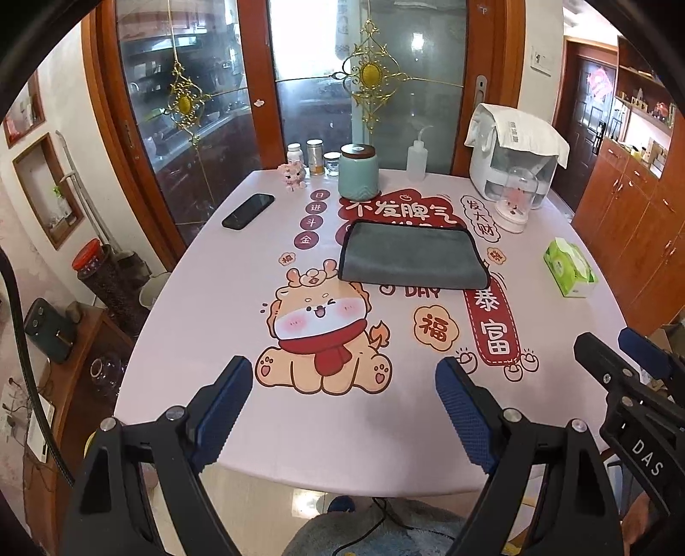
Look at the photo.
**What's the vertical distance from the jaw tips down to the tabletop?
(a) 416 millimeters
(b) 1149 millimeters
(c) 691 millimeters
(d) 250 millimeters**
(d) 250 millimeters

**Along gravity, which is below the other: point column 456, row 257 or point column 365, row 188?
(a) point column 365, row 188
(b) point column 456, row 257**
(b) point column 456, row 257

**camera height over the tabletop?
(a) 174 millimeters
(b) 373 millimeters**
(b) 373 millimeters

